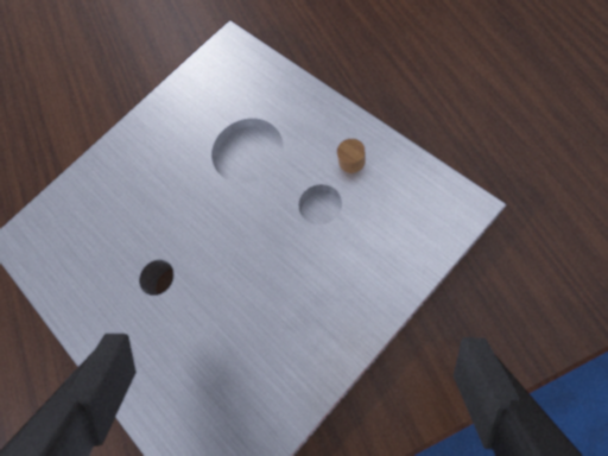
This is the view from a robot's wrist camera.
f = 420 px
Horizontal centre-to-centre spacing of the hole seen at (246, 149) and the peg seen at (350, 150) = 5 centimeters
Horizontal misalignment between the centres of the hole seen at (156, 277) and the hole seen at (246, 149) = 7 centimeters
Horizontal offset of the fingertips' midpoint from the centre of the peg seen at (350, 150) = 8 centimeters
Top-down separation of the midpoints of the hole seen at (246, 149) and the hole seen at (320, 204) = 4 centimeters
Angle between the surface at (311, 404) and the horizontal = 0°
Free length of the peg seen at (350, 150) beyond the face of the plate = 1 centimeter
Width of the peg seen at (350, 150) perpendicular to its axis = 1 centimeter
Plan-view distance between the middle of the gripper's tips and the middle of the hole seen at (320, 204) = 6 centimeters
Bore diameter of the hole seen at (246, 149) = 3 centimeters
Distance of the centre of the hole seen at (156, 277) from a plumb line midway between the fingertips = 7 centimeters
